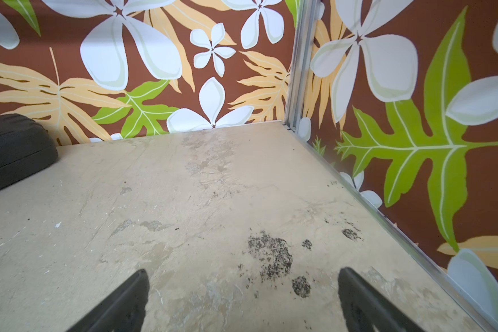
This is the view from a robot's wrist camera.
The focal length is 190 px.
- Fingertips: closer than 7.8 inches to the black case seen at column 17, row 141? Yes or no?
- no
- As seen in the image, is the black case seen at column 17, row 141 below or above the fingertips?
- above
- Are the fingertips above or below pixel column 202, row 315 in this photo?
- above
